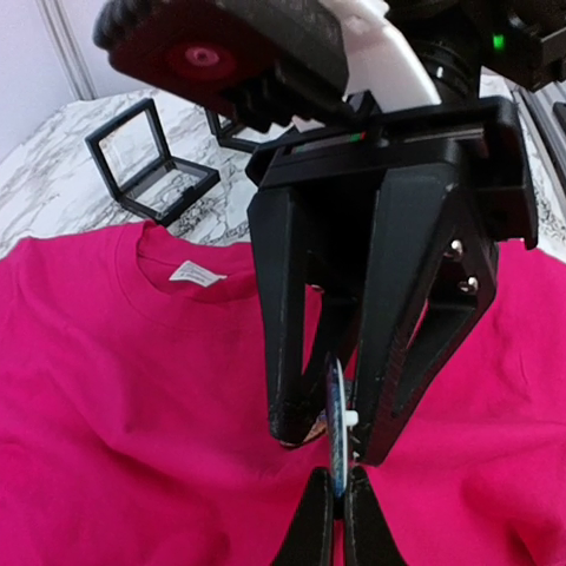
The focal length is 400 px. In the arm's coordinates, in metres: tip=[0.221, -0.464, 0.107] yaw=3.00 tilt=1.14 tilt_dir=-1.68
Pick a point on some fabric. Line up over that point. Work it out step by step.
Fabric: at (119, 447)
Spot straight below the gripper: (338, 485)
Gap right in the image ≈ -0.108 m
Gap up in the image ≈ 0.022 m
Image right, in the arm's axes = (cos(yaw), sin(yaw)) = (cos(3.00), sin(3.00)) = (-0.990, 0.141)
Image up, in the arm's axes = (-sin(yaw), cos(yaw)) = (-0.141, -0.990)
Move = gap right × image right + gap up × image up = -0.108 × (-0.990, 0.141) + 0.022 × (-0.141, -0.990) = (0.104, -0.037) m
Goal = tip + move = (0.221, -0.464) + (0.104, -0.037) = (0.325, -0.501) m
Length of the move = √(0.104² + (-0.037)²) = 0.110 m
Already lined up (within 0.02 m)? 0.110 ≥ 0.02, so no
